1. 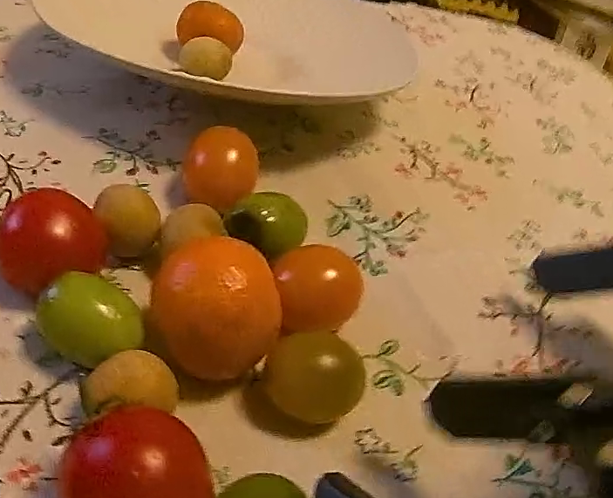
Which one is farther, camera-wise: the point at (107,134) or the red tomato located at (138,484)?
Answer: point at (107,134)
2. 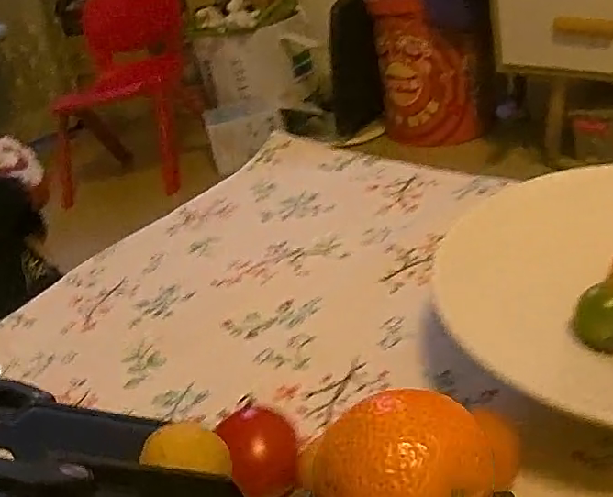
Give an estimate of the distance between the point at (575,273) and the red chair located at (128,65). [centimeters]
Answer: 158.1
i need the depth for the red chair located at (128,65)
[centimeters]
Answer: 168.8
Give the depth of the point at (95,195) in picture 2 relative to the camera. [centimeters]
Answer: 165.0
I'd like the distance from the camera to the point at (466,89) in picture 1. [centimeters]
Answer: 42.5
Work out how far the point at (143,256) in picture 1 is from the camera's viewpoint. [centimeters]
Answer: 22.8
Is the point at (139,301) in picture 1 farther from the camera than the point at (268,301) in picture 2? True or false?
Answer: False
